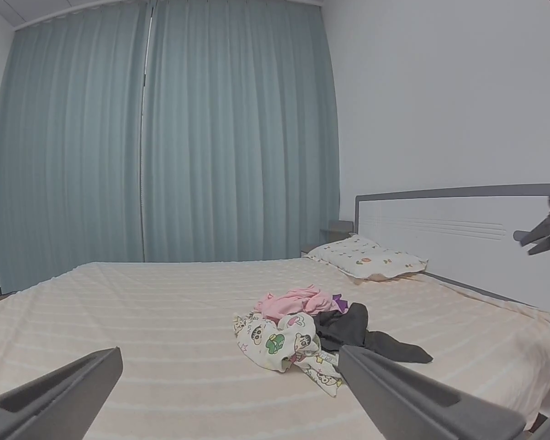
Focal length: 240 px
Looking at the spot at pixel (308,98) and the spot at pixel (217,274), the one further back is the spot at pixel (308,98).
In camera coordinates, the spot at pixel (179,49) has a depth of 1.7 m.
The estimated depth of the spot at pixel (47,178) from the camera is 1.4 m.
